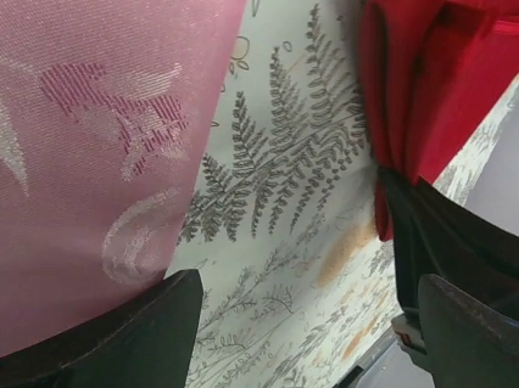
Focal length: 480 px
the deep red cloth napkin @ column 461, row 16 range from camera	16.6 cm.
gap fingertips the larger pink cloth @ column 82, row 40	9.1 cm.
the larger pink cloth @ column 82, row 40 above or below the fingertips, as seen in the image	Above.
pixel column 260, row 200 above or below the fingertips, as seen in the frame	Above.
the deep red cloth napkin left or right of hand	Right.
